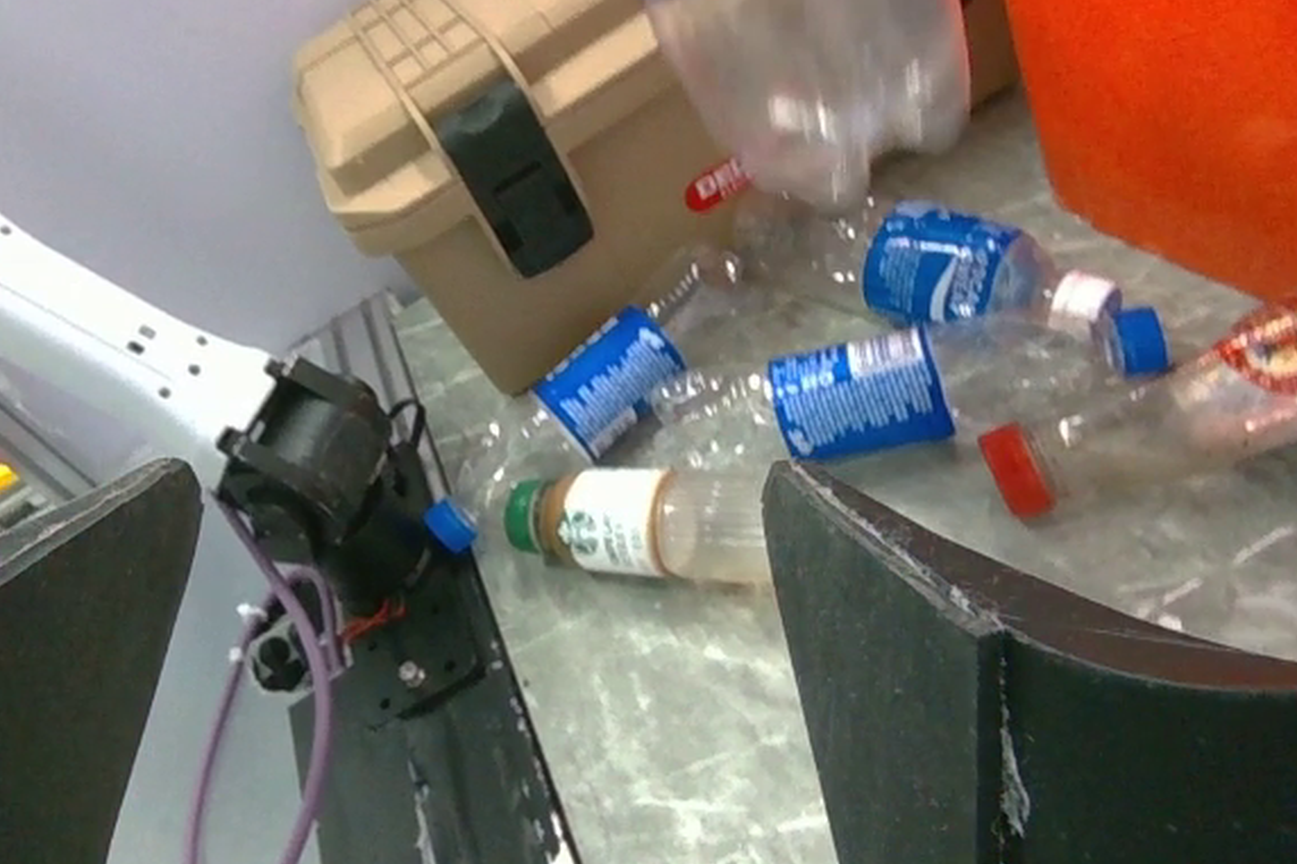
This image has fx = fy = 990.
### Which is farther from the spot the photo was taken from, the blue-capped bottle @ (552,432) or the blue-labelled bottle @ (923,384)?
It's the blue-capped bottle.

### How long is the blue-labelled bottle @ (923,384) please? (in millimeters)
I'd guess 220mm.

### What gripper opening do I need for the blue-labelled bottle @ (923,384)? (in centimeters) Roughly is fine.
Around 5cm, I'd say.

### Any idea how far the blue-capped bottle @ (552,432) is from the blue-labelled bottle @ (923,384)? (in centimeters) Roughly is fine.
About 20cm apart.

